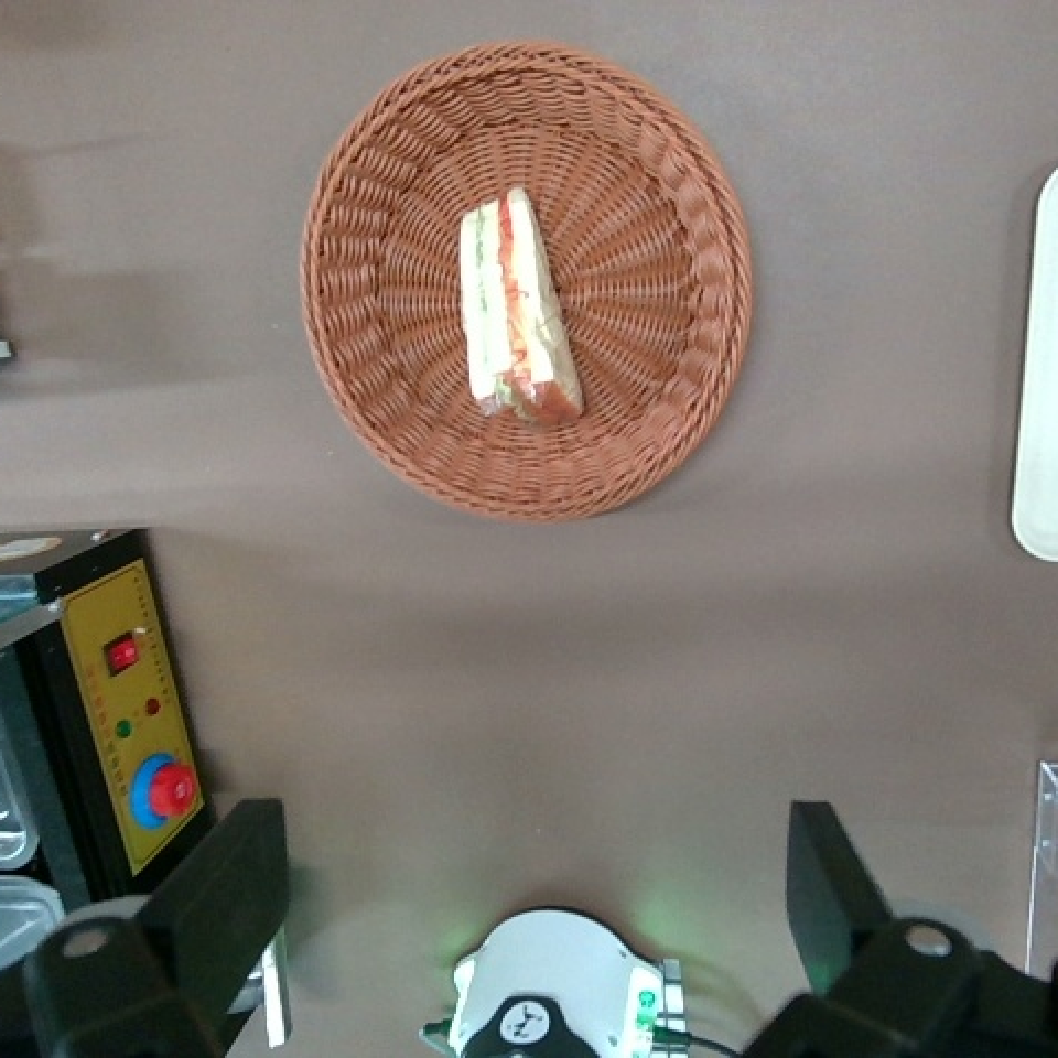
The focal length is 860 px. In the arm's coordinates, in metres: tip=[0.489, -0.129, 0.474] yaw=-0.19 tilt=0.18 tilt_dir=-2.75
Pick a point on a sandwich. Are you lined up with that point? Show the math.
Sandwich: pixel (516, 309)
Where the gripper would land: (681, 454)
Gap right in the picture ≈ -0.096 m
Gap up in the picture ≈ 0.093 m
Picture right, in the arm's axes = (cos(yaw), sin(yaw)) = (cos(-0.19), sin(-0.19)) = (0.982, -0.189)
Picture up, in the arm's axes = (-sin(yaw), cos(yaw)) = (0.189, 0.982)
Move = gap right × picture right + gap up × picture up = -0.096 × (0.982, -0.189) + 0.093 × (0.189, 0.982) = (-0.077, 0.109) m
Goal = tip + move = (0.489, -0.129) + (-0.077, 0.109) = (0.412, -0.020) m
Length of the move = √((-0.077)² + 0.109²) = 0.133 m
Lined up (within 0.02 m)? 0.133 ≥ 0.02, so no
